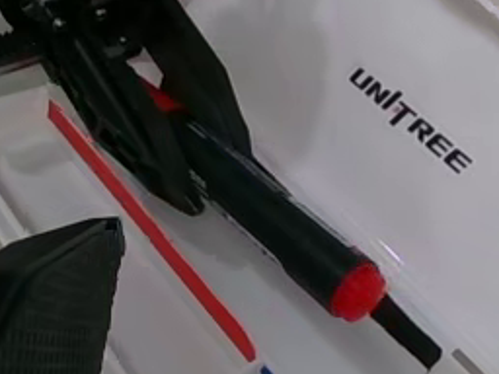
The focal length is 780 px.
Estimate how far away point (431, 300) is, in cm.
26.6
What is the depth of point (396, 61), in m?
0.271
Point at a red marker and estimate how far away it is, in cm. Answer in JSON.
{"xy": [273, 221], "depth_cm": 24.3}
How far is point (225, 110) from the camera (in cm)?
26.6
